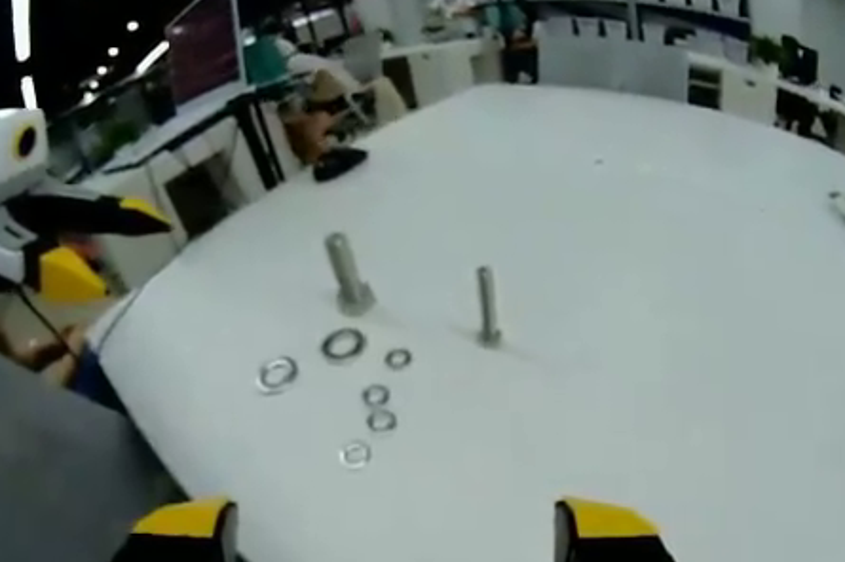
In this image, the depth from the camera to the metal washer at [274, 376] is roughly 30.7 centimeters.
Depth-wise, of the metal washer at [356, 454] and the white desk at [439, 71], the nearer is the metal washer.
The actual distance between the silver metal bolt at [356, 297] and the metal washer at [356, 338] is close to 3.9 centimeters.
